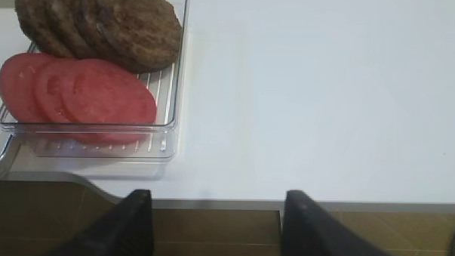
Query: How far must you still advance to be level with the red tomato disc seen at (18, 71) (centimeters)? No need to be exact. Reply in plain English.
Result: The gripper's remaining advance to be level with the red tomato disc seen at (18, 71) is 19 centimeters.
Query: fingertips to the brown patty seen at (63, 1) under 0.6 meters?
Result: yep
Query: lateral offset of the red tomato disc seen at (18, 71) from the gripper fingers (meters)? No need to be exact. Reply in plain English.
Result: Measured sideways from the fingers, the position of the red tomato disc seen at (18, 71) is 0.16 meters left.
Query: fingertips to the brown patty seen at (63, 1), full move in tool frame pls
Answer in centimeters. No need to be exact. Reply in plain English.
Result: Using the gripper's own axes, the move from the fingertips to the brown patty seen at (63, 1) is 14 centimeters left, 7 centimeters up and 26 centimeters forward.
